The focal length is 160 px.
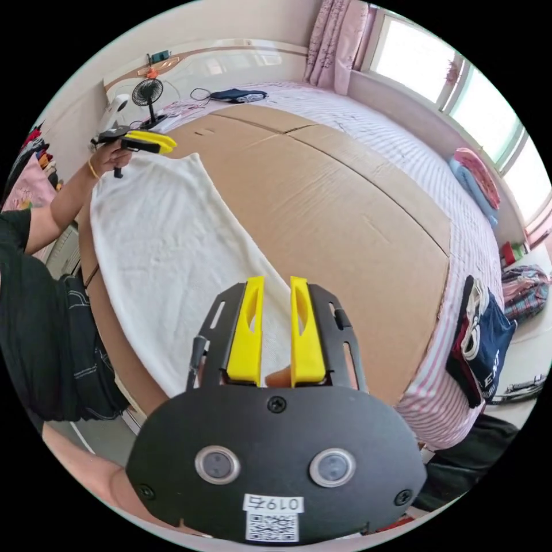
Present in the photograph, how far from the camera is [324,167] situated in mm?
488

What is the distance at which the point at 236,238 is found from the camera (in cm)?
34.5

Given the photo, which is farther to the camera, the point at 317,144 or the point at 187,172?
the point at 317,144

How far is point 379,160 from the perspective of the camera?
0.570 m

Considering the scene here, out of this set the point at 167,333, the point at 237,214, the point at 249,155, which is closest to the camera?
the point at 167,333

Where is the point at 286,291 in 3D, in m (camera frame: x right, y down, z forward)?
(0.014, 0.020, 0.317)

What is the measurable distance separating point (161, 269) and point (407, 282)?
25.01 inches

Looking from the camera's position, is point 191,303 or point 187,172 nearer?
point 191,303

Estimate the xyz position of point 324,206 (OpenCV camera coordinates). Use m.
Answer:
(0.128, -0.214, 0.422)

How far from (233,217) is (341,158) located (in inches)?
20.89

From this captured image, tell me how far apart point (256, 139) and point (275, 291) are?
66.2 cm

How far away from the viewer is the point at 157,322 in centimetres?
28.5

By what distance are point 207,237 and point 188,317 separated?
182 mm

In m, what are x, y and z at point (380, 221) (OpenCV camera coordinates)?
(0.314, -0.186, 0.427)

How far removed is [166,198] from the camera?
0.374 meters

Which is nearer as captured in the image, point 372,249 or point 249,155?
point 372,249

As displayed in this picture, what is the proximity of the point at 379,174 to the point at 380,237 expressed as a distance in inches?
14.43

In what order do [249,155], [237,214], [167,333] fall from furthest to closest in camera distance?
[249,155]
[237,214]
[167,333]

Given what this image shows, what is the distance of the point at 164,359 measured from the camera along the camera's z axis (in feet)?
0.867

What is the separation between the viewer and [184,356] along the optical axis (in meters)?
0.272

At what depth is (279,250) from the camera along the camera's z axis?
365mm

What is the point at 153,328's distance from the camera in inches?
11.04

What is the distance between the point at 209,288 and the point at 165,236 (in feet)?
0.630
